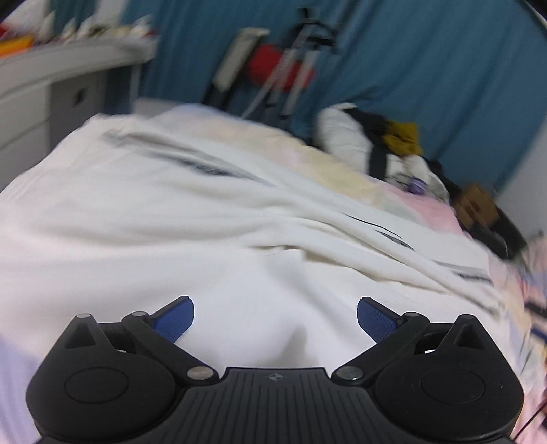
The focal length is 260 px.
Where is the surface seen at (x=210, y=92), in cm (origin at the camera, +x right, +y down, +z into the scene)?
(-38.4, -85.7, 130.4)

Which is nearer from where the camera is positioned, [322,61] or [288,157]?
[288,157]

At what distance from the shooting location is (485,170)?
4.707ft

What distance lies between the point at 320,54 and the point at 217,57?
64.2 centimetres

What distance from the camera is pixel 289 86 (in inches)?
51.41

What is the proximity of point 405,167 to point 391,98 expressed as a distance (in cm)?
57.9

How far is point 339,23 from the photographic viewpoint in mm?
1120

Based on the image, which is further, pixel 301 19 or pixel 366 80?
pixel 366 80

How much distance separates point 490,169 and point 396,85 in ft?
3.293

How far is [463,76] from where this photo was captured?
1110 millimetres

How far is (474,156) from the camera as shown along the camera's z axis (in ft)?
4.582

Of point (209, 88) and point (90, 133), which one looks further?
point (209, 88)

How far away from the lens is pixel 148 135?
12.65 inches

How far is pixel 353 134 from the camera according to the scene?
1.145m

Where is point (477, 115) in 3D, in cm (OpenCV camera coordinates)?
(140.7, -85.5, 122.1)

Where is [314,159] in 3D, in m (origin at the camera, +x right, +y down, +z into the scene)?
(0.087, -0.179, 0.561)

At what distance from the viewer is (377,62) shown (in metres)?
1.208

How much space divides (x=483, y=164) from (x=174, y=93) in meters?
2.303

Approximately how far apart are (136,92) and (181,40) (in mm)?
466

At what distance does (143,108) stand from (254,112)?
68.2 cm

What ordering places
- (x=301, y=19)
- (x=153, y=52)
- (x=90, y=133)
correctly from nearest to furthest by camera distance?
(x=90, y=133) < (x=301, y=19) < (x=153, y=52)

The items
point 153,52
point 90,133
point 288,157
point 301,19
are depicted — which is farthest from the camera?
point 153,52

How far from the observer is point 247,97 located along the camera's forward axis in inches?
56.09
